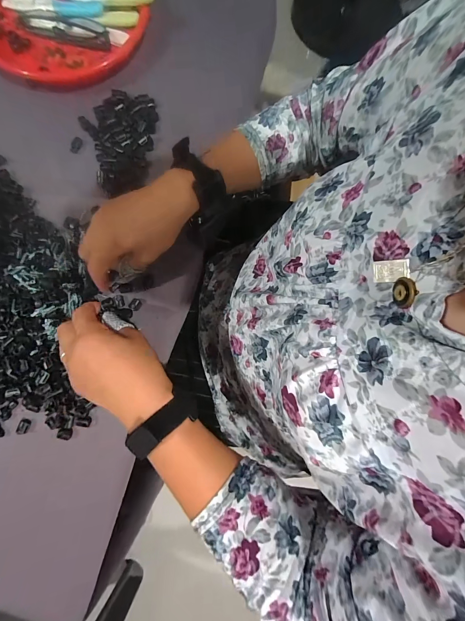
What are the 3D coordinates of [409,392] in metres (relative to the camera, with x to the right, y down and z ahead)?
(0.097, 0.044, 0.150)

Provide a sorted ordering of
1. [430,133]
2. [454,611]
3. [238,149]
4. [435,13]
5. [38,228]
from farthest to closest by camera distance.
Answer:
[38,228] → [238,149] → [435,13] → [430,133] → [454,611]

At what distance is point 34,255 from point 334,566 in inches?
16.14

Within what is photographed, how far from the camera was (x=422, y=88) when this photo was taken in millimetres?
181

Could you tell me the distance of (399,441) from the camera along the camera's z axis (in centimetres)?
15.3

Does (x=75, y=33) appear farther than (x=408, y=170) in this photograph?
Yes

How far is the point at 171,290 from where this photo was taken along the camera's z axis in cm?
33.4

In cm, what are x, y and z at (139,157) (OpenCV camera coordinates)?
(-13.1, -21.8, 34.2)

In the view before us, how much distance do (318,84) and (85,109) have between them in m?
0.32

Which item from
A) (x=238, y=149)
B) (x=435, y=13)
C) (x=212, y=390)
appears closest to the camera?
(x=435, y=13)

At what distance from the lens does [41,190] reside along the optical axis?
329 millimetres

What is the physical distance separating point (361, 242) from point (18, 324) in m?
0.38

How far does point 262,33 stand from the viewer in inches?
19.32

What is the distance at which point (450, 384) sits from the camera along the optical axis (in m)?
0.14

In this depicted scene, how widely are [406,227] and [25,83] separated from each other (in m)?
0.52

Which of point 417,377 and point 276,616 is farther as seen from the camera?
point 276,616

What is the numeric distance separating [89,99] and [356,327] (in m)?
0.47

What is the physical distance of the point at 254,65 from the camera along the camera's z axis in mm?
559

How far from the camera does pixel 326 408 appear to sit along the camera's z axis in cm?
18.5

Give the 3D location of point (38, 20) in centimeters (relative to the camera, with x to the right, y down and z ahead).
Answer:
(-28.6, -42.6, 33.0)

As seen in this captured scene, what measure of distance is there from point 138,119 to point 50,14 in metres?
0.21

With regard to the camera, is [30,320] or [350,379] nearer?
[350,379]

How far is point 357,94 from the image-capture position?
224 mm
